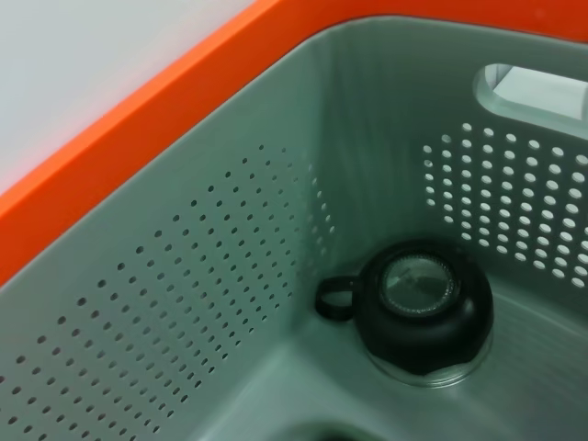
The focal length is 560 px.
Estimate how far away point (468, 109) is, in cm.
24.2
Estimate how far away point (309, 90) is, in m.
0.26
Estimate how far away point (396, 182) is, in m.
0.30
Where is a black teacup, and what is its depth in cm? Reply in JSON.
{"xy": [424, 307], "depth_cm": 28.6}
